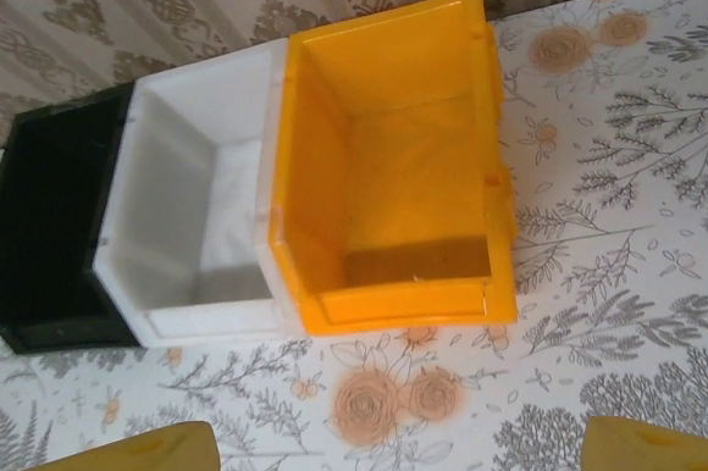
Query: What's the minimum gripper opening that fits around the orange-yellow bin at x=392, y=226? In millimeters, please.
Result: approx. 119mm
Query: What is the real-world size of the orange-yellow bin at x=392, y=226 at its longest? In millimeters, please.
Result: approx. 182mm
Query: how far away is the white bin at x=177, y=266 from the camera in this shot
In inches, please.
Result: approx. 13.3in
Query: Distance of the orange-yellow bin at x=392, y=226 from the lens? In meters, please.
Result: approx. 0.316m
